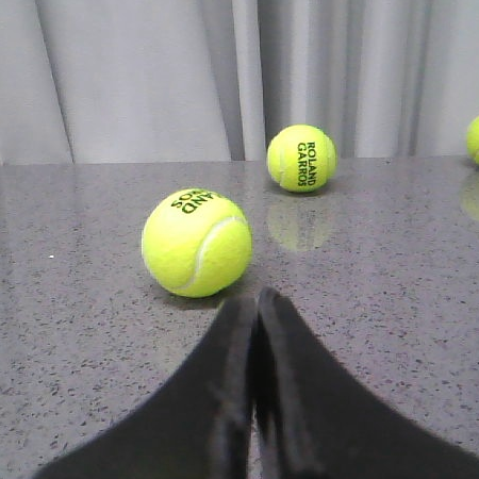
1. From this photo, how wide is the tennis ball at pixel (196, 238) (cm)? Return JSON.
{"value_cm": 6.8}
